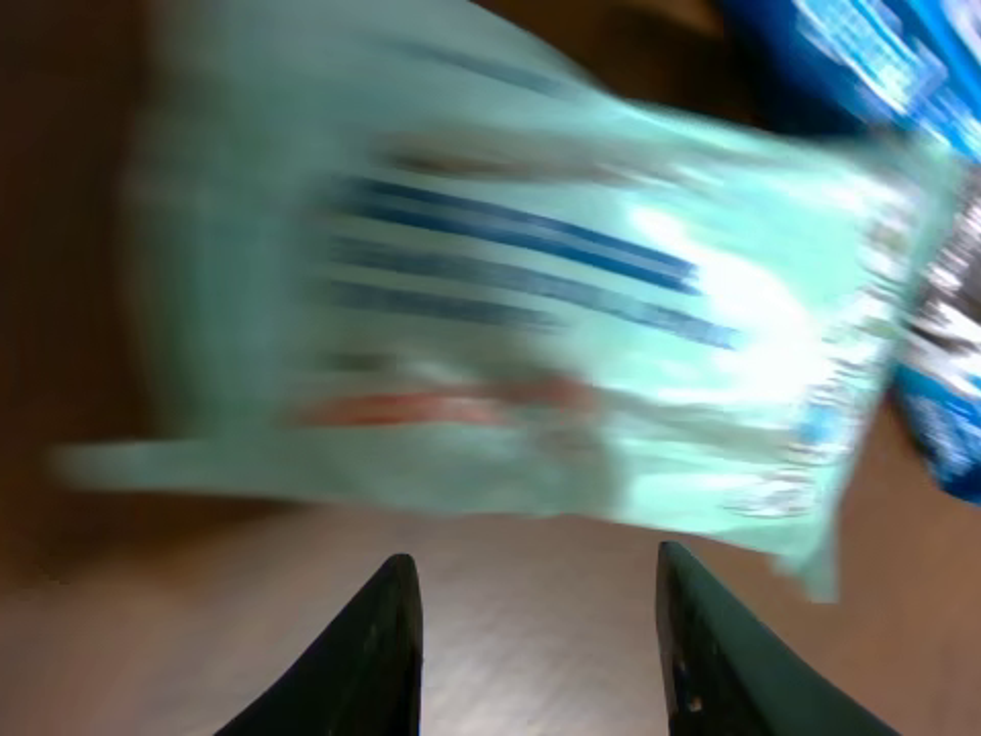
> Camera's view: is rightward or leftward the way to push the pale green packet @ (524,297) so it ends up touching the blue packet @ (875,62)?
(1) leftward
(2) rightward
2
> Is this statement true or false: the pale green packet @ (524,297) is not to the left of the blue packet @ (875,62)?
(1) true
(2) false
2
